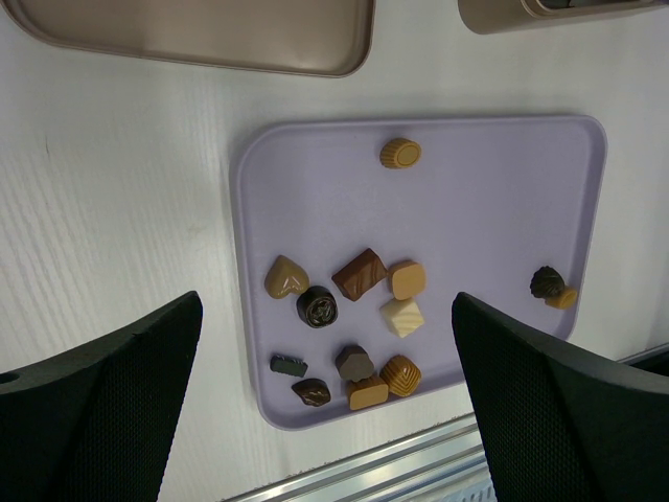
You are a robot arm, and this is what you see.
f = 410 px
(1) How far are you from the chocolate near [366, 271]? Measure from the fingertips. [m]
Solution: 0.135 meters away.
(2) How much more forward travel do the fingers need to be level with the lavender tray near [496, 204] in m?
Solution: Around 0.155 meters forward.
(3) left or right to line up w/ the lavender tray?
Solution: The answer is right.
